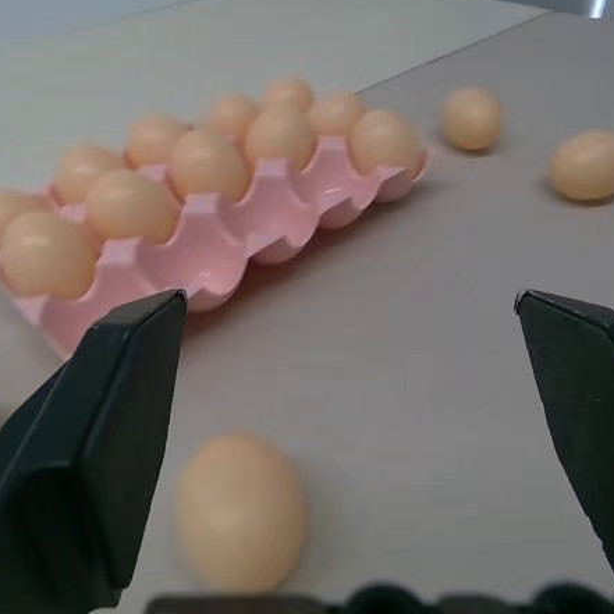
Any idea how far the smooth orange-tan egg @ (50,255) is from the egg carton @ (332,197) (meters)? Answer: Best guess: 0.129 m.
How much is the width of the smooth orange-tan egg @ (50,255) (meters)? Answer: I'd estimate 0.039 m.
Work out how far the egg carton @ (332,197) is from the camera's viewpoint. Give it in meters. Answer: 0.265 m or so.
